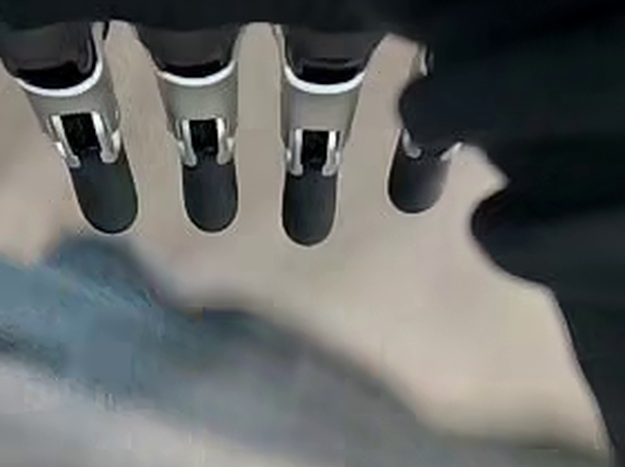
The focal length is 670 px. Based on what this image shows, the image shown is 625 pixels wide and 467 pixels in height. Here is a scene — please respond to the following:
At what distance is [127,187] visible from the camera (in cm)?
15.6

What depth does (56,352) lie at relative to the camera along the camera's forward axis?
54.0 centimetres

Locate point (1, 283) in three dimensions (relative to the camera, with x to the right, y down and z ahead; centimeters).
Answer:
(-25.7, 4.1, 52.5)

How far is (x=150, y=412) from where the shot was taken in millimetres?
569

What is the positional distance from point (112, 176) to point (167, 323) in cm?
45.3

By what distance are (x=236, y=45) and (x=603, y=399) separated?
90 mm

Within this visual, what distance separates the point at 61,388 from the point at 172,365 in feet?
0.32

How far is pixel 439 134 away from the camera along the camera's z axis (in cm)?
7.1

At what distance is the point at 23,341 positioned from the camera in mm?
528

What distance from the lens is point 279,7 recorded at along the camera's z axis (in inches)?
3.38

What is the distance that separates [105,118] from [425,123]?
0.08m

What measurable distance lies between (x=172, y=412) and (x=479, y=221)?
55.1 cm

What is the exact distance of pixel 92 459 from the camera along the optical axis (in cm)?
54.0

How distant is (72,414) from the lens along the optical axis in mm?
538

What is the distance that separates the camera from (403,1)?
6.6 centimetres

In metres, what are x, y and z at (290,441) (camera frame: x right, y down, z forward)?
(-0.021, 0.198, 0.627)

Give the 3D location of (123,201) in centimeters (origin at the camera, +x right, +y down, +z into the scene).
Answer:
(-4.5, -0.8, 15.7)
